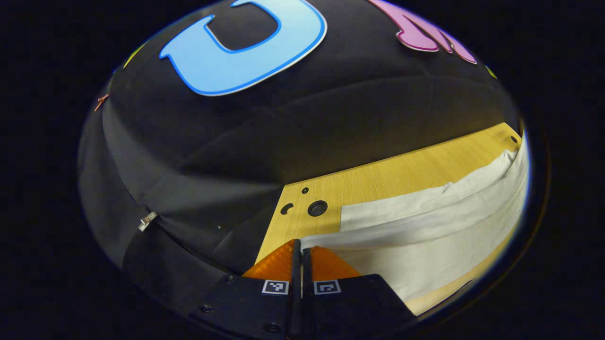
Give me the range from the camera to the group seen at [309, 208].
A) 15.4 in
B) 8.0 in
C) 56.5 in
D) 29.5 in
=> A)
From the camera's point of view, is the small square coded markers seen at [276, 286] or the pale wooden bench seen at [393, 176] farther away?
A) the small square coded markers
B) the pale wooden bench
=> B)
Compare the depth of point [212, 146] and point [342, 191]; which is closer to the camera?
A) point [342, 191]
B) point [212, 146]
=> B)
